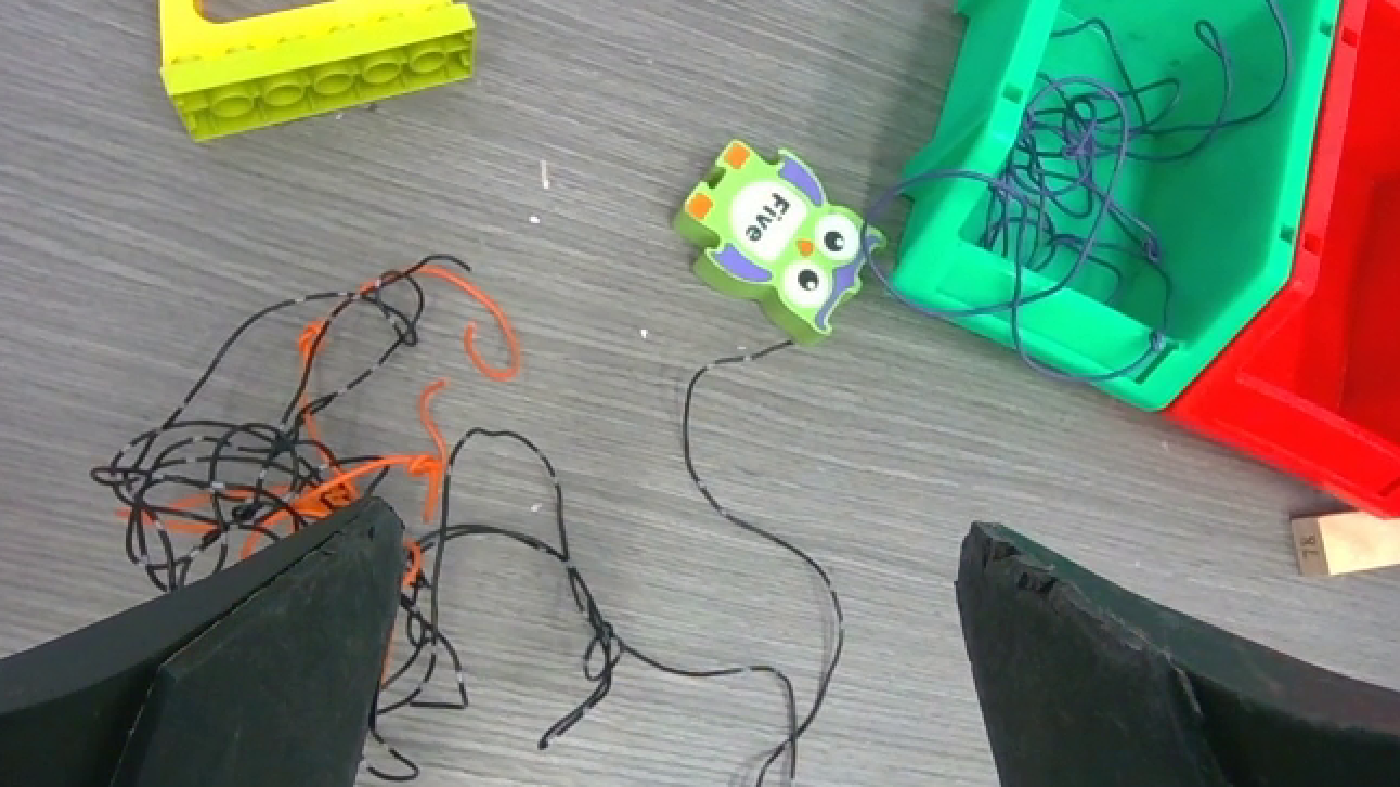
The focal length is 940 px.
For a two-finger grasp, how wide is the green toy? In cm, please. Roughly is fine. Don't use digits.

seven centimetres

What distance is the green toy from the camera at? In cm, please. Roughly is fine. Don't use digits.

thirty-four centimetres

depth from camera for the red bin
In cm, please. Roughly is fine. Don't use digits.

forty centimetres

